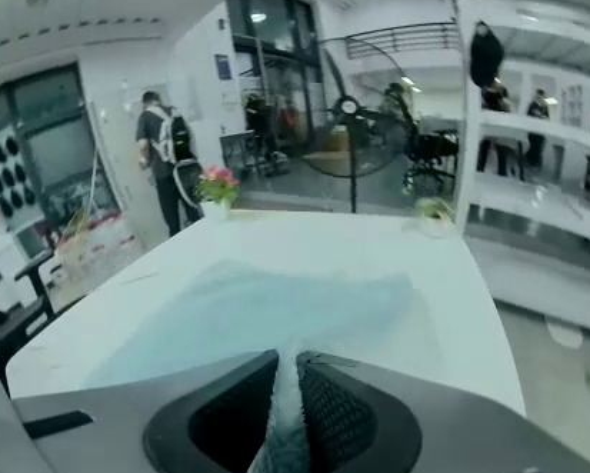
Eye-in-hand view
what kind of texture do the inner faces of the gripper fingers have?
a fine, bumpy grid-like texture

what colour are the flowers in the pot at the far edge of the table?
the flowers are pink.

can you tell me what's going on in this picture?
a gripper is pinching a pale blue cloth that's spread over a white table, with potted plants, a big fan and a few people in the room behind.

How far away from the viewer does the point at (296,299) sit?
0.300 meters.

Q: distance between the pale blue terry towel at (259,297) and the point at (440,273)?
0.289 meters.

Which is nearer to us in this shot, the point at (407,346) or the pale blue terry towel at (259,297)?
The point at (407,346).

